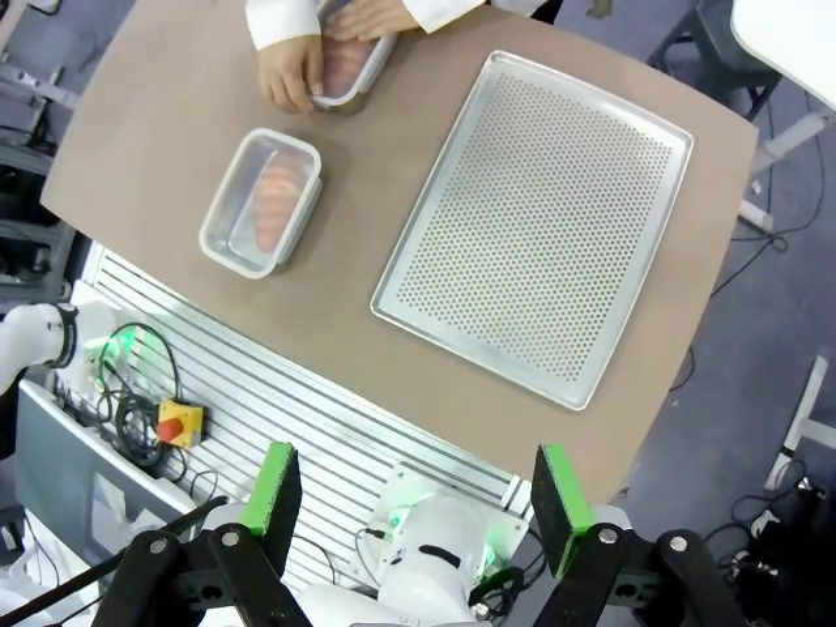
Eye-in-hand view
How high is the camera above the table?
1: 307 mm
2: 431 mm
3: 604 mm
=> 3
